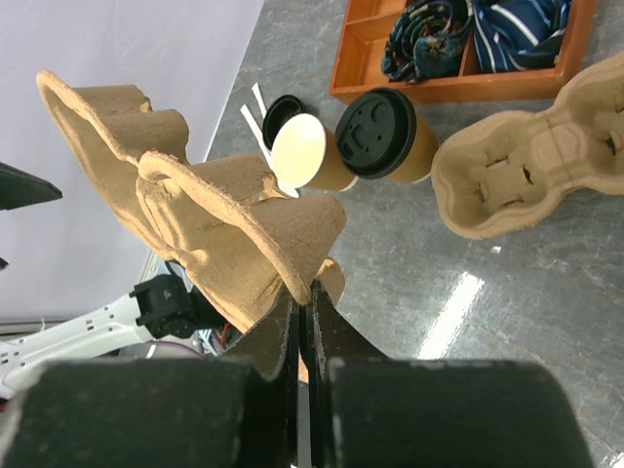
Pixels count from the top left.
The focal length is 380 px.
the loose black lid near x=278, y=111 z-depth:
23 in
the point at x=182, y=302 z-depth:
22 in
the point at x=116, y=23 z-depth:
25 in
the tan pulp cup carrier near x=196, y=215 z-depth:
7 in
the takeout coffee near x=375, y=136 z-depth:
14 in
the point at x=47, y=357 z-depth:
19 in
